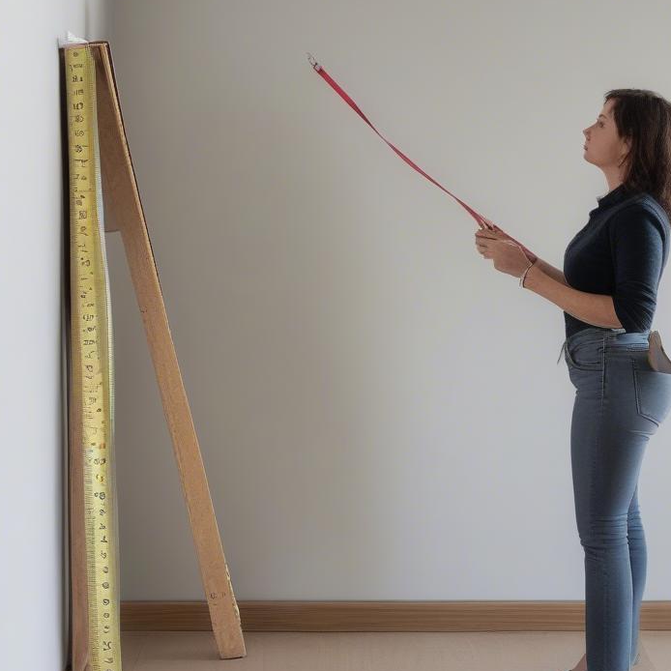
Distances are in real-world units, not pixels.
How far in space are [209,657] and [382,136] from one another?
5.00ft

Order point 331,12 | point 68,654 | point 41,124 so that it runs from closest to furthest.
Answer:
1. point 41,124
2. point 68,654
3. point 331,12

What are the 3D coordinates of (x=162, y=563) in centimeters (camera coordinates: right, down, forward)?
(-51, 67, 318)

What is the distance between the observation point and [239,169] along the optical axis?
3.12 metres

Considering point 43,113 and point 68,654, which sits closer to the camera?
point 43,113

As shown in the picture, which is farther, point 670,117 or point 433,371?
point 433,371

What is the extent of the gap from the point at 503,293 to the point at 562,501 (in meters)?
0.64

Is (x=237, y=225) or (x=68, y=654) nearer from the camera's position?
(x=68, y=654)

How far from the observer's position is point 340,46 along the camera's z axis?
10.2 feet

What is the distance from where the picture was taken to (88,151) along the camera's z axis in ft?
8.03

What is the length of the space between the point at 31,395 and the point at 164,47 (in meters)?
1.37

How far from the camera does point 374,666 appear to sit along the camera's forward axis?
2901mm

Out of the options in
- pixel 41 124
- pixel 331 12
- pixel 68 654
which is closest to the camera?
pixel 41 124

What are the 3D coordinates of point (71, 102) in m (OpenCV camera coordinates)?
(-0.61, -0.53, 2.45)

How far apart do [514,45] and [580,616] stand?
5.51 feet

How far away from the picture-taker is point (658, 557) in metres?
3.20

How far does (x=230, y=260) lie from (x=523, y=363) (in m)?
0.92

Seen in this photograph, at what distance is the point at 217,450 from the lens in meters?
3.17

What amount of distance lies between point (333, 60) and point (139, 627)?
175 cm

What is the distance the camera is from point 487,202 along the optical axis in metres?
3.13

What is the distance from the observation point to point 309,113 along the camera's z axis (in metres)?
3.11

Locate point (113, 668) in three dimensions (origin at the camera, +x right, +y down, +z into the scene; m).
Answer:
(-0.51, 0.77, 2.50)

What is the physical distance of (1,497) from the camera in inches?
74.3
